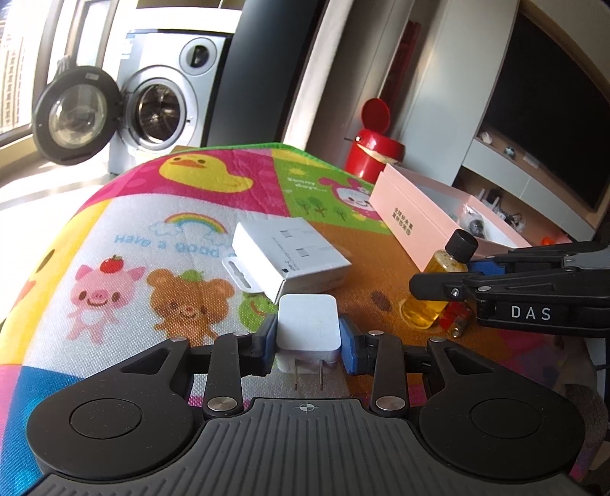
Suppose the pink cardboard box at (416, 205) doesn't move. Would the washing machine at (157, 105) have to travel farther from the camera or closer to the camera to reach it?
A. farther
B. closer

B. closer

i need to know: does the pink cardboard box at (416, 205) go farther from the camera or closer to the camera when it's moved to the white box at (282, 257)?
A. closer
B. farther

A. closer

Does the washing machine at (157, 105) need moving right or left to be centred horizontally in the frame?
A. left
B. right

B. right

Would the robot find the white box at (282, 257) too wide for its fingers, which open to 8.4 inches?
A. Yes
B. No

B. No

